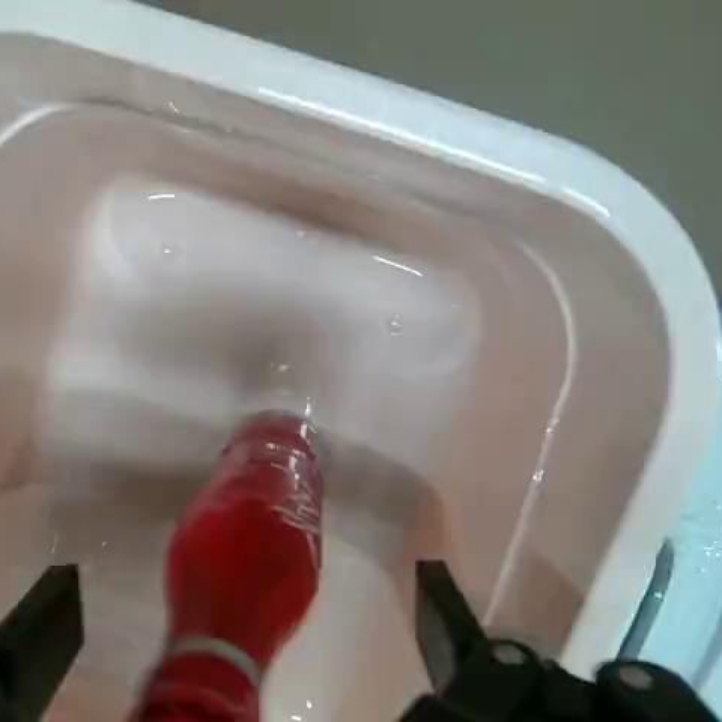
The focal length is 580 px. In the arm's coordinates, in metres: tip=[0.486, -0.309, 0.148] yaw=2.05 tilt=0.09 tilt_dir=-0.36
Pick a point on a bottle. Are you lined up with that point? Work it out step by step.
Bottle: pixel (253, 542)
Spot straight below the gripper: (260, 533)
Gap right in the picture ≈ -0.002 m
Gap up in the picture ≈ -0.001 m
Picture right, in the arm's axes = (cos(yaw), sin(yaw)) = (cos(2.05), sin(2.05)) = (-0.461, 0.887)
Picture up, in the arm's axes = (-sin(yaw), cos(yaw)) = (-0.887, -0.461)
Move = gap right × picture right + gap up × picture up = -0.002 × (-0.461, 0.887) + (-0.001) × (-0.887, -0.461) = (0.002, -0.001) m
New position = tip + move = (0.486, -0.309) + (0.002, -0.001) = (0.488, -0.310) m
Length of the move = √(0.002² + (-0.001)²) = 0.002 m
Lined up (within 0.02 m)? 0.002 < 0.02, so yes
